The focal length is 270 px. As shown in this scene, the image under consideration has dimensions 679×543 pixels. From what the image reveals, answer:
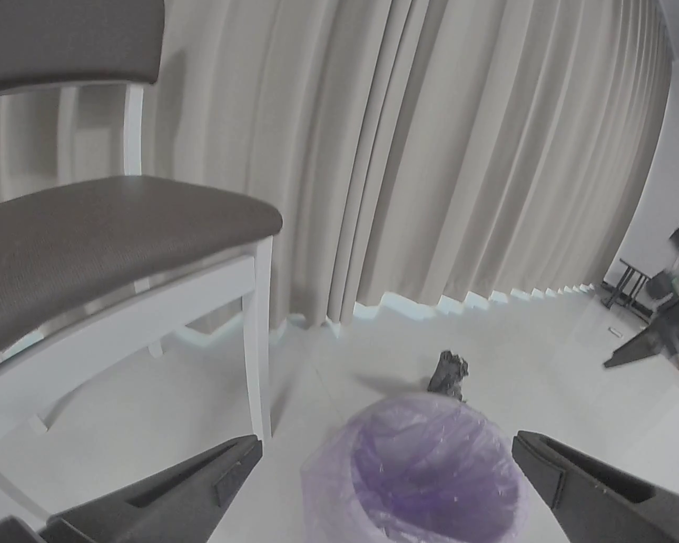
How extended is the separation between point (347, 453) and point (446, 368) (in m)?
0.362

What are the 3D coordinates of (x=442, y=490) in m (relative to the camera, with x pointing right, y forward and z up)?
(0.139, 0.293, -0.308)

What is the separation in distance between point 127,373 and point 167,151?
503 mm

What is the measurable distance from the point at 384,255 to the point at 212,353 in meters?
0.574

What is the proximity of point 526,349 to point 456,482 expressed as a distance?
84.8 centimetres

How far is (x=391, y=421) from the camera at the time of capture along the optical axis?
302mm

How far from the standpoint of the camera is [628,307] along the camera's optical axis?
5.756ft

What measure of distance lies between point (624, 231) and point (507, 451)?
114.02 inches

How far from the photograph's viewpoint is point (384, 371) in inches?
27.58

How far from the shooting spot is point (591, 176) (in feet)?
3.632

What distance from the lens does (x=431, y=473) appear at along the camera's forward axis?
331 mm

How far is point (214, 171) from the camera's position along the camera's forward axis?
55.7 centimetres

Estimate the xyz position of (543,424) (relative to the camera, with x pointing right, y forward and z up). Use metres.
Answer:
(0.563, 0.557, -0.418)

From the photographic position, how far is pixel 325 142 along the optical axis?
63.4 centimetres

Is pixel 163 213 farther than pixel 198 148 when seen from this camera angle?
No

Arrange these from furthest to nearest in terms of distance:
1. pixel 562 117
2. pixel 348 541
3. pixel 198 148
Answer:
pixel 562 117, pixel 198 148, pixel 348 541

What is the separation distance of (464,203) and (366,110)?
45.2 centimetres

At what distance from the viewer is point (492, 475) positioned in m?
0.249

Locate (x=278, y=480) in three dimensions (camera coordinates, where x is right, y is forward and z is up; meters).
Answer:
(-0.118, 0.397, -0.361)

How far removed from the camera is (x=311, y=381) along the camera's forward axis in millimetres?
634

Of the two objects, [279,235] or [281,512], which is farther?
[279,235]

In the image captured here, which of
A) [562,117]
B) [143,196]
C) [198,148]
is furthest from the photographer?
[562,117]

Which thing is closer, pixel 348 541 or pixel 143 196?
pixel 348 541
